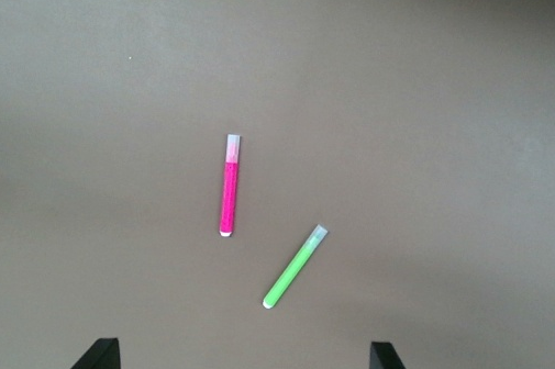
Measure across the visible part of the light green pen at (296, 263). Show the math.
Real span ≈ 13.3 cm
Endpoints: (265, 307), (323, 227)
Span in pixels = √((323 − 265)² + (307 − 227)²) = 99 px
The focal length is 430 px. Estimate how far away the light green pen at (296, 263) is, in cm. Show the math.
Depth = focal length × real span ÷ span in pixels = 430 × 13.3 ÷ 99 = 57.8 cm
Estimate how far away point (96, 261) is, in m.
0.58
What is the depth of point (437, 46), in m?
0.51
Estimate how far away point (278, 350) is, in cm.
58.1
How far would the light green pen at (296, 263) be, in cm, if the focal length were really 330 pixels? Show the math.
Depth = focal length × real span ÷ span in pixels = 330 × 13.3 ÷ 99 = 44.3 cm
